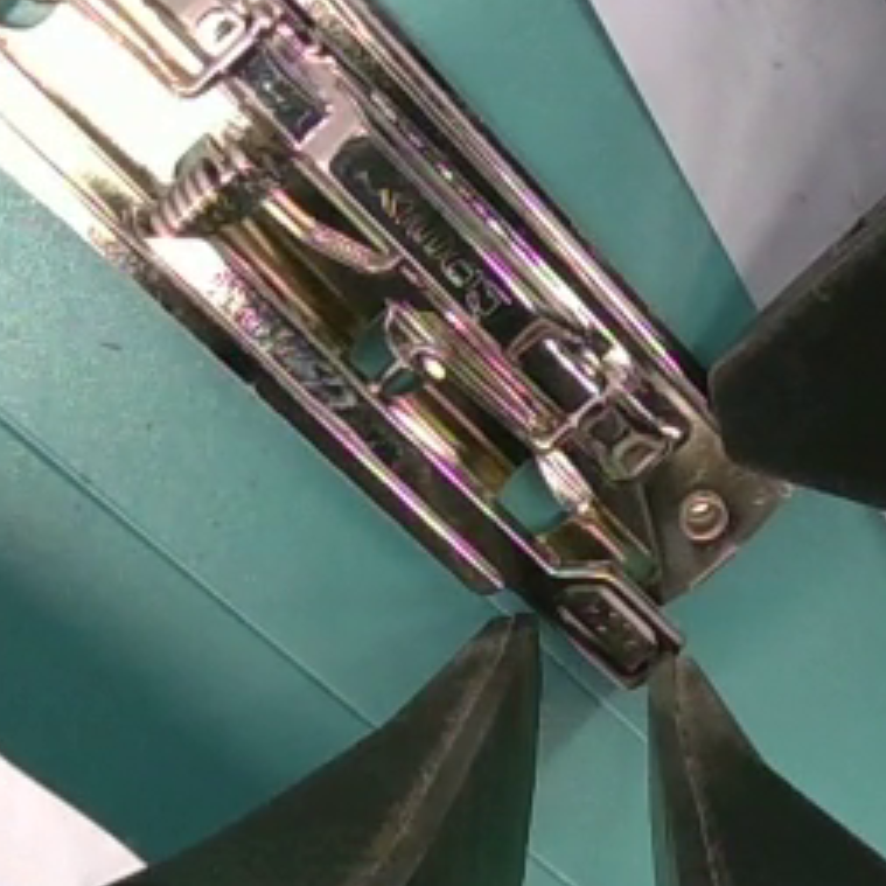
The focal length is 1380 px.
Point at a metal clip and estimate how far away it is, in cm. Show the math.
Location: (113, 5)
Edges: (222, 352), (464, 109)
Span in pixels = sqrt((464 - 222)^2 + (352 - 109)^2) = 343 px
Physical span ≈ 3.4 cm
Depth = focal length * physical span / span in pixels = 1380 * 3.4 / 343 = 13.7 cm
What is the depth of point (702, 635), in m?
0.162
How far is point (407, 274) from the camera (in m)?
0.137
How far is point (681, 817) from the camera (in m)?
0.099
